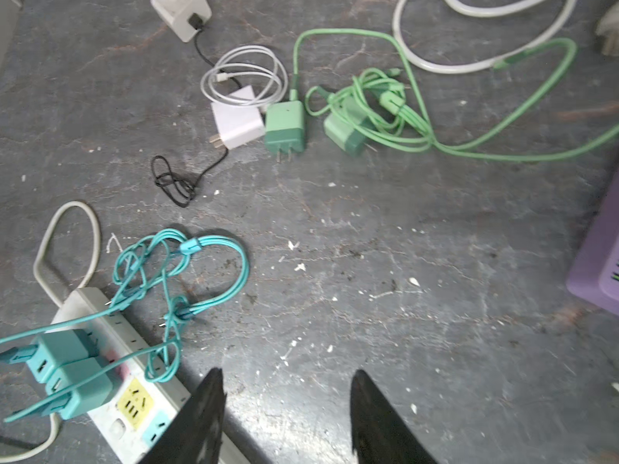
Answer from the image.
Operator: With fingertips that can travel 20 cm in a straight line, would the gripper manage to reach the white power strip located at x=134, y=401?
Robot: No.
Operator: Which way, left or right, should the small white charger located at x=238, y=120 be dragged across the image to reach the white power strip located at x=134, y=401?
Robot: left
